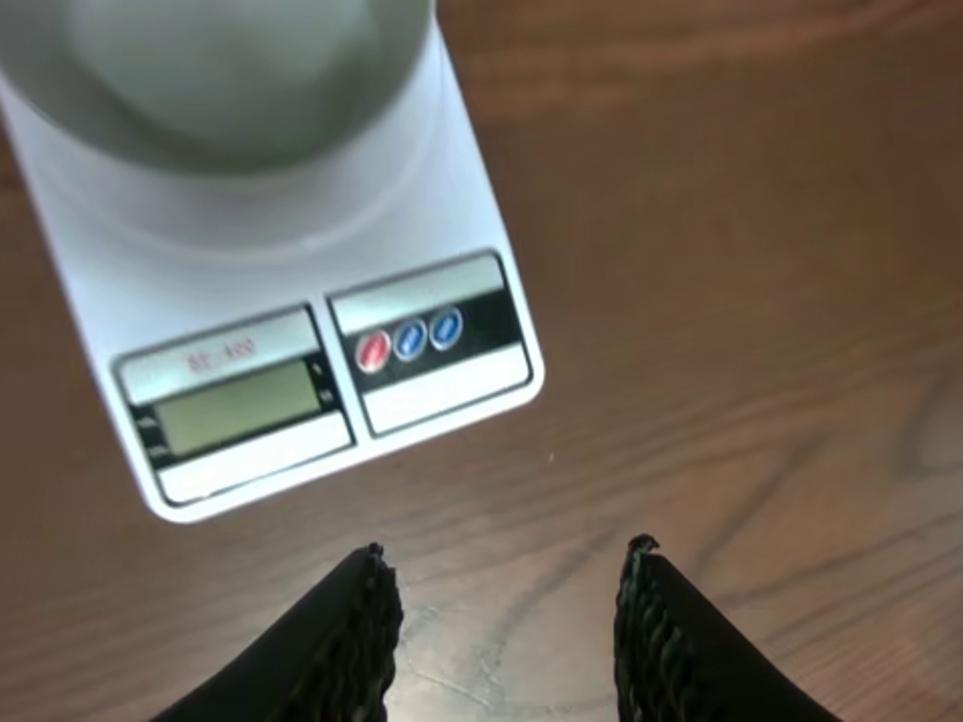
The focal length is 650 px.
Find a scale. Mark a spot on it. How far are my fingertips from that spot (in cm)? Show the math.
Where the fingertips would meet: at (506, 592), depth ≈ 9.5 cm
Scale: at (299, 309), depth ≈ 23.3 cm
Forward = object depth - fingertip depth = 23.3 - 9.5 = 13.8 cm
Right of the fingertips ≈ -7.5 cm
Down from the fingertips ≈ -5.2 cm
Distance = √(forward² + right² + down²) = √(13.8² + (-7.5)² + (-5.2)²) = 16.5 cm
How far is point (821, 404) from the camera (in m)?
0.315
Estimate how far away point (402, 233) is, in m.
0.242
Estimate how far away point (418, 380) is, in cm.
24.7
